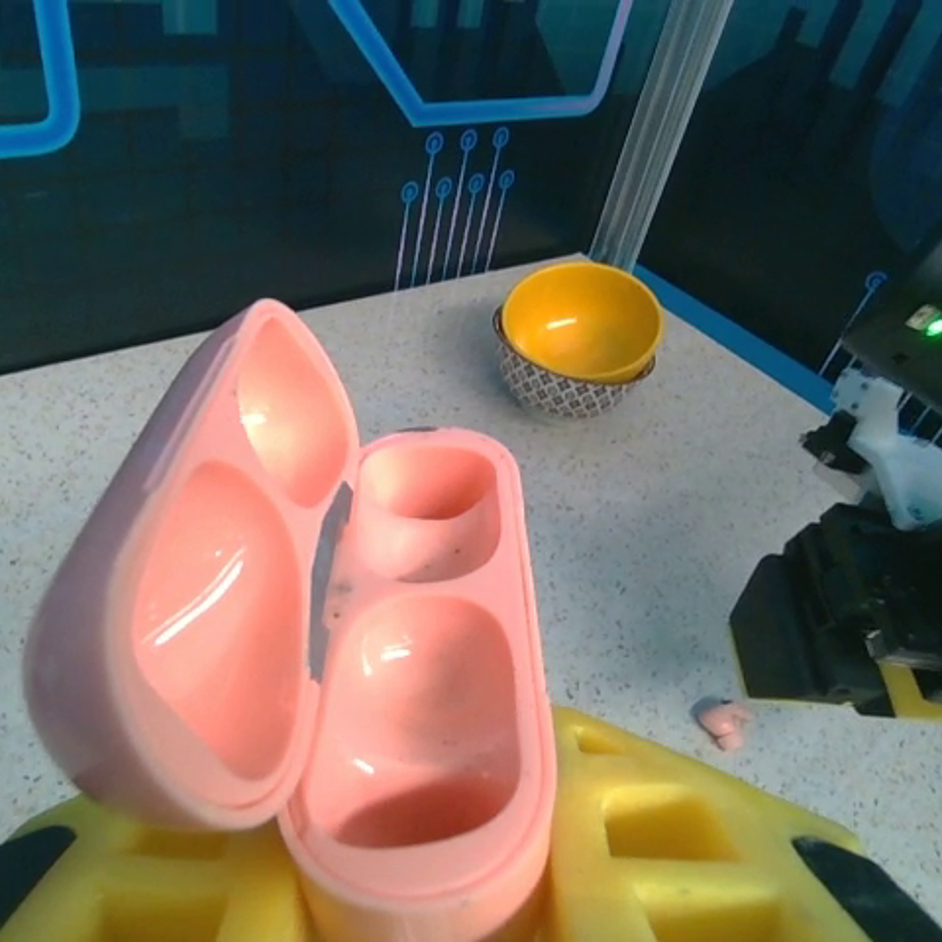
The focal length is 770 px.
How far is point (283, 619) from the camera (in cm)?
6.3
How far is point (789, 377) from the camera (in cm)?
70.4
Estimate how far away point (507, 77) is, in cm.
62.5
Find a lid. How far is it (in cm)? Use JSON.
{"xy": [169, 681], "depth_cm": 5.3}
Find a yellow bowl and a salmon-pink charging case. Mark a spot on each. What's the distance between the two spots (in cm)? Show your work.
Yellow bowl: at (583, 318), depth ≈ 57.5 cm
Salmon-pink charging case: at (287, 627), depth ≈ 6.3 cm
Difference across the image ≈ 18.5 cm
Depth difference = 57.5 − 6.3 = 51.2 cm
Total distance = √(difference across the image² + depth difference²) = √(18.5² + 51.2²) = 54.4 cm
